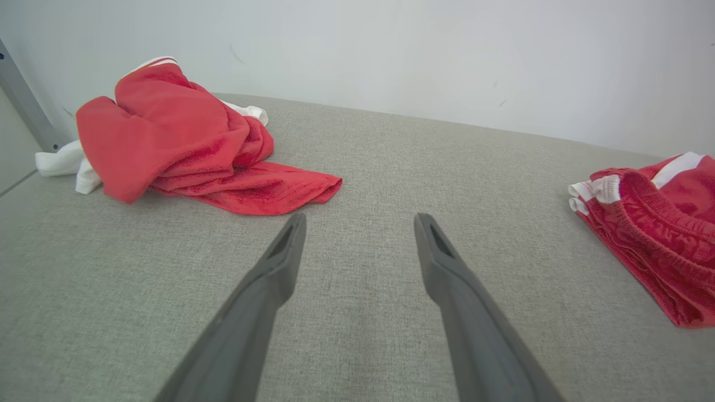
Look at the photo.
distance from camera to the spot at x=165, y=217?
0.214 m
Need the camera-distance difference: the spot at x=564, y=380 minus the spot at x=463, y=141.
-0.205 m
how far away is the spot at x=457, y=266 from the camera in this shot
0.079 m
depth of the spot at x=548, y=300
0.195 m
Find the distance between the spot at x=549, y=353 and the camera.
0.171 m
